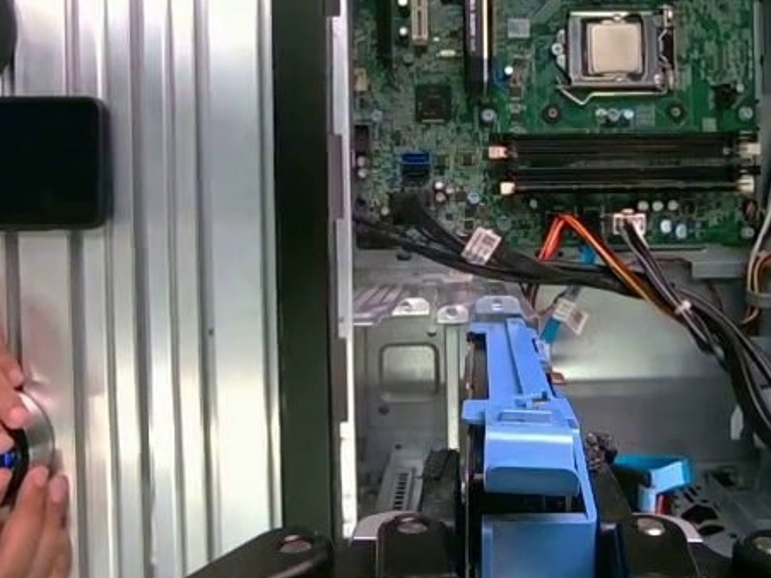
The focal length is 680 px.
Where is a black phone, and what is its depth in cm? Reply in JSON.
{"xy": [19, 163], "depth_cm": 40.1}
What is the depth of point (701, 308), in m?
0.356
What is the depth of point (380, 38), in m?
0.397
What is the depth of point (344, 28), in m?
0.254
